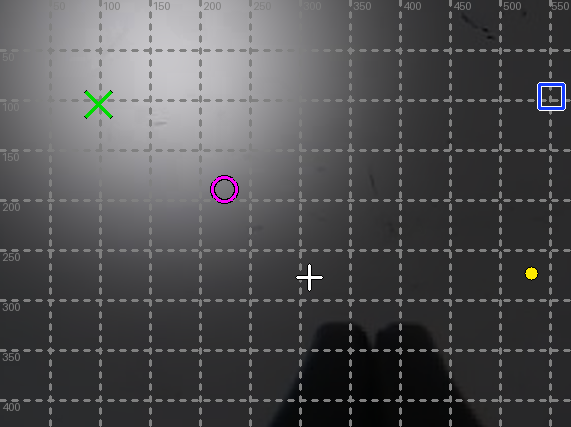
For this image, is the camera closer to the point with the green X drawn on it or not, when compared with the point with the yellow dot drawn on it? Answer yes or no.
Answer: no
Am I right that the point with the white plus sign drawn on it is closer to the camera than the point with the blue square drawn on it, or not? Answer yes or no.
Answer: yes
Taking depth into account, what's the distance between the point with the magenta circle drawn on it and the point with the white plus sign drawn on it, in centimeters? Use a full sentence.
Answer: The direct distance between the point with the magenta circle drawn on it and the point with the white plus sign drawn on it works out to 3.9 centimetres.
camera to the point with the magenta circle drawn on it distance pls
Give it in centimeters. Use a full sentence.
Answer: Measured from the camera, the point with the magenta circle drawn on it is 28.8 centimetres away.
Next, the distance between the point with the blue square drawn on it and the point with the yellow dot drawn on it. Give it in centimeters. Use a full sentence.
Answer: From the point with the blue square drawn on it to the point with the yellow dot drawn on it it is 7.0 centimetres.
